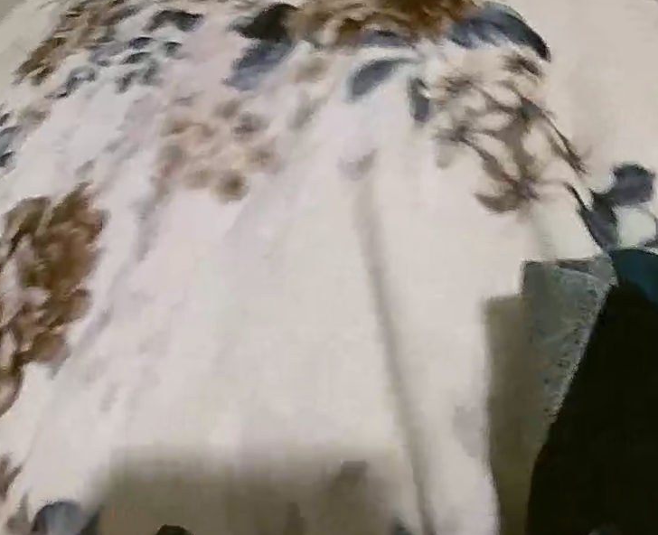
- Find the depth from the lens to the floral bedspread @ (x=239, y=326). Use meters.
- 0.217 m
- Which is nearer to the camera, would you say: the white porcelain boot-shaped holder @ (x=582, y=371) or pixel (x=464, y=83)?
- I can't spot any white porcelain boot-shaped holder.
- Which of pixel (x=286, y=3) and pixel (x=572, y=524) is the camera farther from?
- pixel (x=286, y=3)
